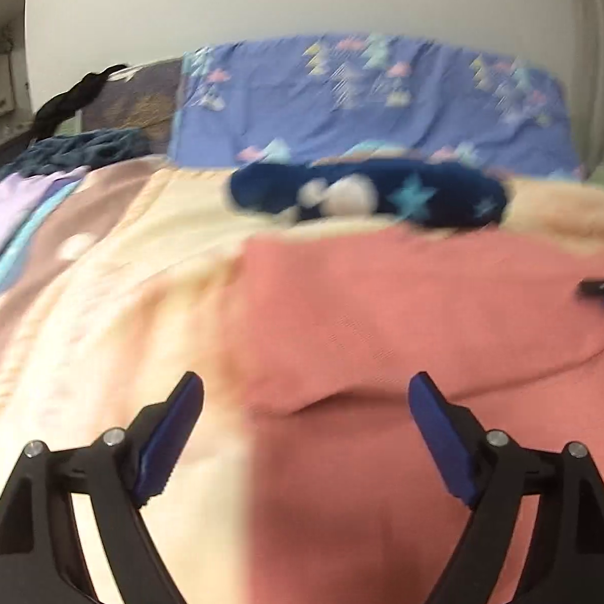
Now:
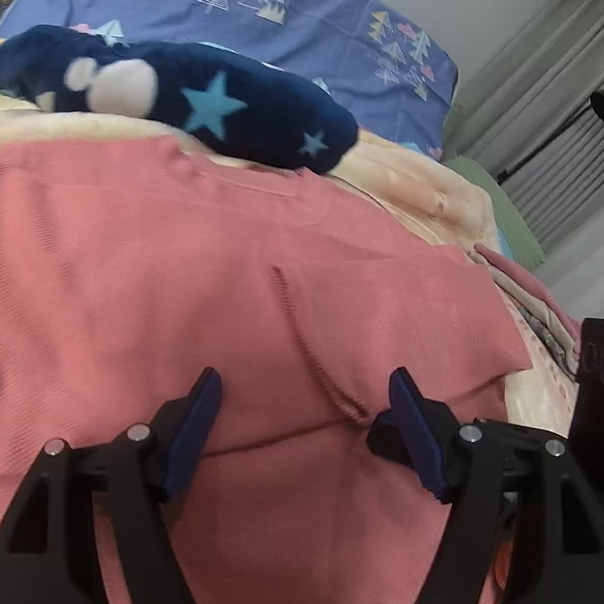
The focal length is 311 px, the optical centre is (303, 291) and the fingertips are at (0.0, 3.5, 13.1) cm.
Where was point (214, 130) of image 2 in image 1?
[422, 213]
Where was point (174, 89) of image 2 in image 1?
[388, 191]
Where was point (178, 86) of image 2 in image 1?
[390, 188]
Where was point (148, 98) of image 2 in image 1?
[374, 202]
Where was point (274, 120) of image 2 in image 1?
[456, 196]
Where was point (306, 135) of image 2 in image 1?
[480, 202]
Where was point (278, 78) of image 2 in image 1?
[446, 167]
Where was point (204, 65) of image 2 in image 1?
[402, 169]
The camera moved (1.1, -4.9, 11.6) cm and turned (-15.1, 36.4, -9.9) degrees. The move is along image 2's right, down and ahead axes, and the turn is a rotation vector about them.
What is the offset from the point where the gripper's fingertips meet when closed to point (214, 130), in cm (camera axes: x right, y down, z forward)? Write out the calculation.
Match in image 1: (422, 213)
Lens distortion: too large to triangulate
Estimated depth ≈ 21.6 cm
Right of the camera ≈ -7.1 cm
Down from the camera ≈ -12.8 cm
Offset = (right, down, depth) − fingertips = (-7.1, -12.8, 21.6) − (0.0, 3.5, 13.1) = (-7.1, -16.3, 8.5) cm
Between the fingers? no
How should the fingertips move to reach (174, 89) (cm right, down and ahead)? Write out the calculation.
Match in image 1: (388, 191)
Lens distortion: too large to triangulate
Estimated depth ≈ 18.4 cm
Right of the camera ≈ -9.8 cm
Down from the camera ≈ -15.3 cm
Offset = (right, down, depth) − fingertips = (-9.8, -15.3, 18.4) − (0.0, 3.5, 13.1) = (-9.8, -18.8, 5.3) cm
Between the fingers? no
